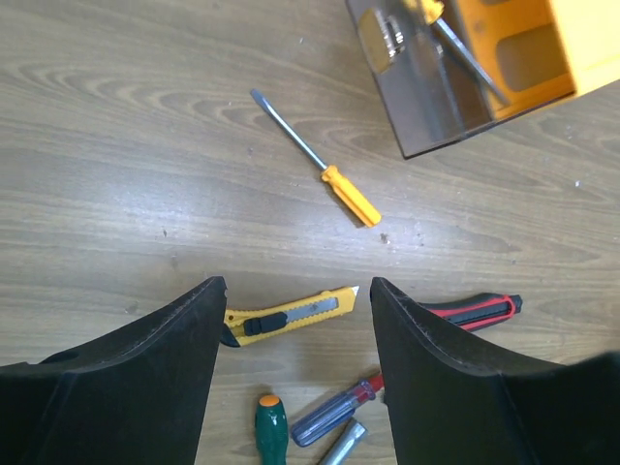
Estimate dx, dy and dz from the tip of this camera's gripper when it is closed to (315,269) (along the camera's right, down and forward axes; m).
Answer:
(0.009, 0.011, 0.196)

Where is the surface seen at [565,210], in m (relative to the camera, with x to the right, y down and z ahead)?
(0.305, -0.032, 0.453)

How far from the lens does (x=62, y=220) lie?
0.279 meters

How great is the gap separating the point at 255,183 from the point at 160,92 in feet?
0.342

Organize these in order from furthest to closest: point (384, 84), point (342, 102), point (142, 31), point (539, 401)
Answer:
1. point (342, 102)
2. point (142, 31)
3. point (384, 84)
4. point (539, 401)

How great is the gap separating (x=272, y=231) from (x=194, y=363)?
0.225 metres

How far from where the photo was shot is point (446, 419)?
2.67 inches

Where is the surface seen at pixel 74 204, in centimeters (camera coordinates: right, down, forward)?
(-17.9, -2.4, 28.2)

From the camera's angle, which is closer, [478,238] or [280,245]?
[280,245]

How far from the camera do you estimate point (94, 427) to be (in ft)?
0.205

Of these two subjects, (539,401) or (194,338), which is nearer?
(539,401)

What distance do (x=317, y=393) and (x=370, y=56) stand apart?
281 mm

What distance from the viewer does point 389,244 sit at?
37.1cm

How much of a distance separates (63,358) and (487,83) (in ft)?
1.120

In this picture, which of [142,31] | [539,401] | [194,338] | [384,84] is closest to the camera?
[539,401]

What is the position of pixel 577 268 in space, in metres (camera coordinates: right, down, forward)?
(0.325, 0.039, 0.459)

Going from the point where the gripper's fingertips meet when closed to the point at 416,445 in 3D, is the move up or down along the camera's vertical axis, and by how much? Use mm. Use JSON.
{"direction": "down", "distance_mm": 30}

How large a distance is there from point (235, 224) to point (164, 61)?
5.65 inches

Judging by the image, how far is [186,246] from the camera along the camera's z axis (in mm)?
308

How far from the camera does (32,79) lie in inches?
10.79

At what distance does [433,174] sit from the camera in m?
0.390

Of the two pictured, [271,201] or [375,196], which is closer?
[271,201]

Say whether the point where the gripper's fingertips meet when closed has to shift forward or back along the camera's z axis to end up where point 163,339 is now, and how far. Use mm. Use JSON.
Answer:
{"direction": "back", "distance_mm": 60}

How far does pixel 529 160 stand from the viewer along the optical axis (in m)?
0.435

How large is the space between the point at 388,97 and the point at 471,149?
0.597ft

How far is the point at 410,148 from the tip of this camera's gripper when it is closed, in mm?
171

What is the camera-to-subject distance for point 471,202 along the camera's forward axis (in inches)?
15.97
